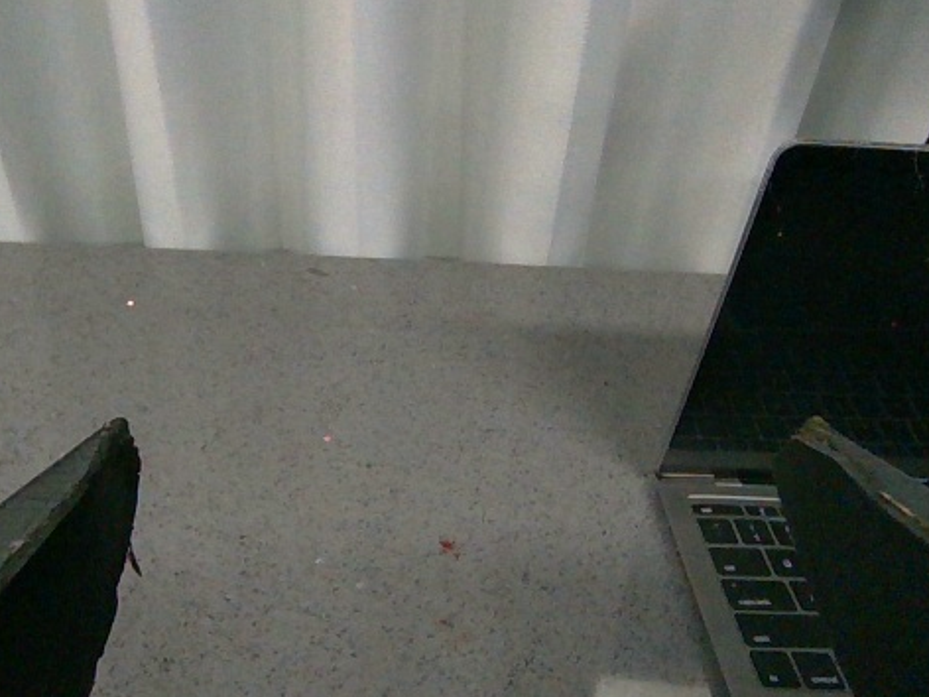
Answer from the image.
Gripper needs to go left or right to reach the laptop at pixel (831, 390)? Right
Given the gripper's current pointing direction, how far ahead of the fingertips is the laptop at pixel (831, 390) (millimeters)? 239 mm
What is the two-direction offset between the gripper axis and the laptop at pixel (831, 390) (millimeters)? Right: 218 mm, then down: 176 mm
